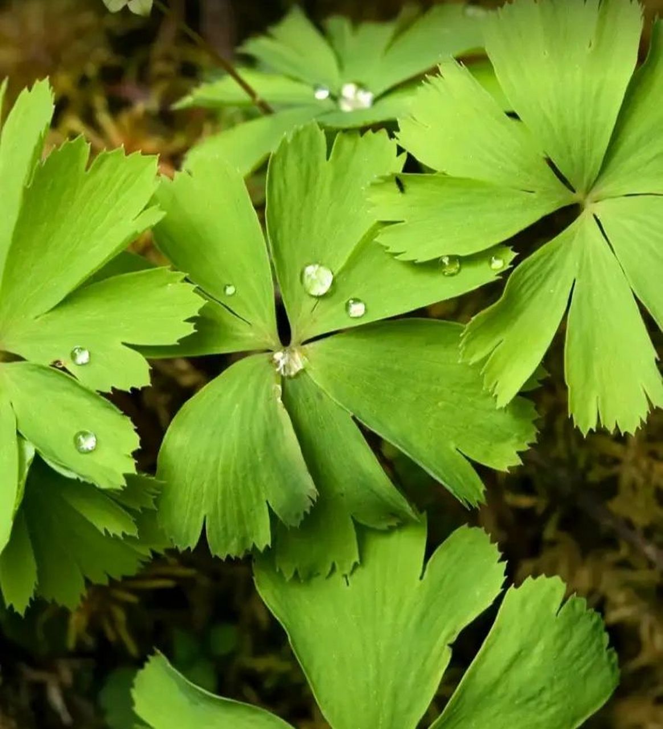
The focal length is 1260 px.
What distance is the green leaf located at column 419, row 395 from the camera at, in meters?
0.203 meters.
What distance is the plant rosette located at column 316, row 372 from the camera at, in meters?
0.207 meters.
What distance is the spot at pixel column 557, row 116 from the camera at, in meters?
0.201 meters.
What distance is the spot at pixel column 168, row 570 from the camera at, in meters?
0.236 meters.
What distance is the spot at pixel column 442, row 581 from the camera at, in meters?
0.206 meters.
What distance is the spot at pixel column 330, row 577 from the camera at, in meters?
0.207 meters.
